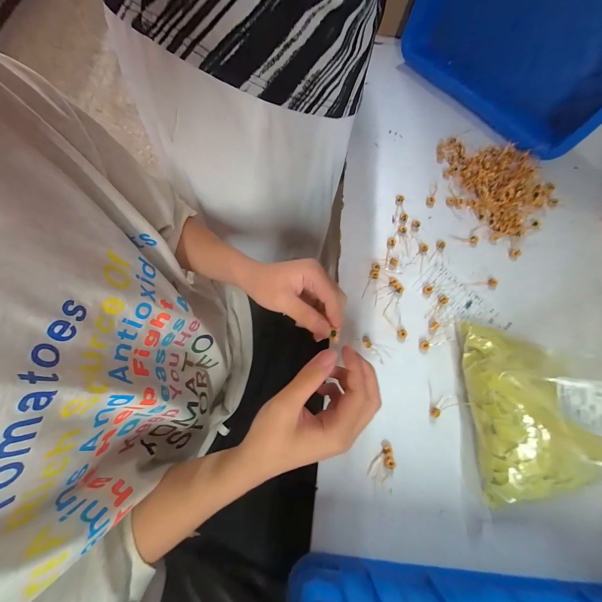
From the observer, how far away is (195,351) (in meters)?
0.348

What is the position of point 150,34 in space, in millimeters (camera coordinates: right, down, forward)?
(-138, -244, 240)

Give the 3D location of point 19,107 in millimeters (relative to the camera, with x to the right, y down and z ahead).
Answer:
(-187, -129, 175)

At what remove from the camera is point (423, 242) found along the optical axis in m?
0.380

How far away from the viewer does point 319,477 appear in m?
0.295

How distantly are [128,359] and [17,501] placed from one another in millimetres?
105

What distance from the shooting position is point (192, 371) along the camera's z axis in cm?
34.6

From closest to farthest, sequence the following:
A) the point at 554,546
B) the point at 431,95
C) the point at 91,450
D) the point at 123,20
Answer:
the point at 91,450
the point at 123,20
the point at 554,546
the point at 431,95

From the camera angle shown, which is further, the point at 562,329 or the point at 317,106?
the point at 562,329

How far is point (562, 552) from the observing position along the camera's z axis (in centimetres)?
27.5

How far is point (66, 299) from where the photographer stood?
181 mm

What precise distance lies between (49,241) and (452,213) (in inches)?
18.29

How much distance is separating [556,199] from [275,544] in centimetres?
72.1

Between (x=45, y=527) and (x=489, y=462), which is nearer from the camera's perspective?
(x=45, y=527)

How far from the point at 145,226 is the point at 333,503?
1.154 ft

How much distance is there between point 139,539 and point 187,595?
238 millimetres

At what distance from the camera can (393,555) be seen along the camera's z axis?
0.268m

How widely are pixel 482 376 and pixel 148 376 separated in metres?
0.349

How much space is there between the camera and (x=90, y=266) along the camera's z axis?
0.199 metres

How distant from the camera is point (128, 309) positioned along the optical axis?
228mm

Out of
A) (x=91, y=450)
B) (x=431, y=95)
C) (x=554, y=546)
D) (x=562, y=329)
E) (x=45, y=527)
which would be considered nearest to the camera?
(x=45, y=527)

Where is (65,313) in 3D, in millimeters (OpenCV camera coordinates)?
(-160, 9, 178)

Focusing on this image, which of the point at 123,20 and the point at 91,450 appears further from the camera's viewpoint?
the point at 123,20
